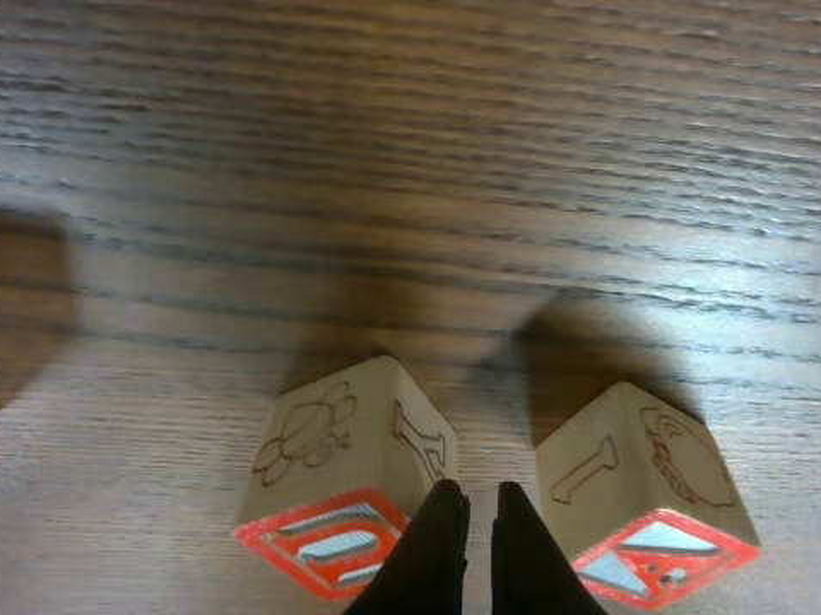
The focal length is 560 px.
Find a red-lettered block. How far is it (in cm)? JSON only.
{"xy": [356, 451], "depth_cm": 9.5}
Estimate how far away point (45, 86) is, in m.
0.078
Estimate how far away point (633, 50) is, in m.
0.078
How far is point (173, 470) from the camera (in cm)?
13.1
